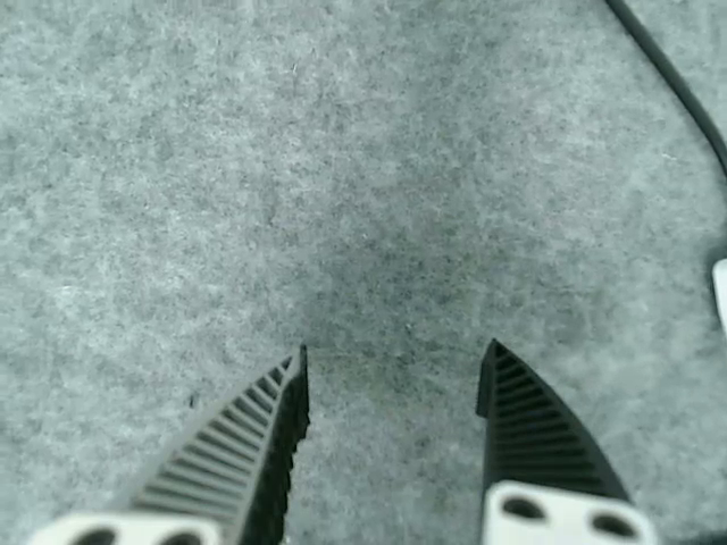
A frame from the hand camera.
Estimate depth: point (437, 85). Measure in centimetres.
16.6 cm or so.
How far apart, point to point, are point (563, 47) and point (613, 145)? Measure in centimetres.
Looks like 3.7 cm.
Please tell me the depth of point (235, 134) as seen from the camera. Measure in centimetres.
The camera is 16.0 cm from point (235, 134).
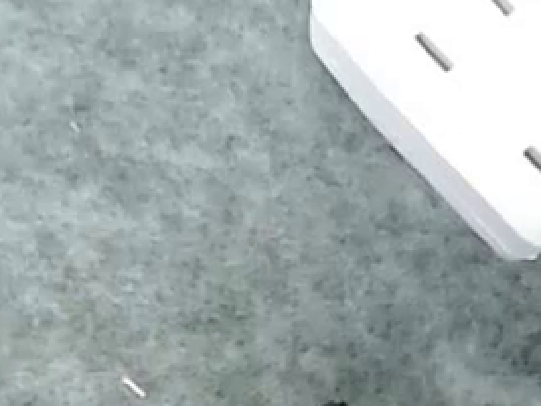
Estimate depth: point (0, 247). Measure in centimetres.
14.4 cm or so.
How far apart, point to point, are point (0, 247) and point (330, 280)? Measure in centimetres.
Looks like 5.0 cm.
Please tell me the depth of point (263, 148) as seen from the camera. Measure in centimetres.
The camera is 14.5 cm from point (263, 148).
